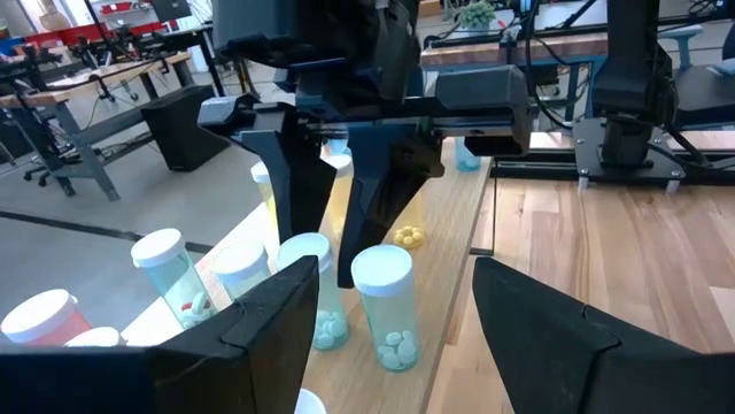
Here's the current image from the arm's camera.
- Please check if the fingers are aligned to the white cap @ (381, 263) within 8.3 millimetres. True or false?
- False.
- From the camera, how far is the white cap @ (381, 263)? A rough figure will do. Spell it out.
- One hundred fifty-eight millimetres.
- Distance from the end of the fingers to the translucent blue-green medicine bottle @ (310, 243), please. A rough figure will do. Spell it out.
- Seventy-nine millimetres.
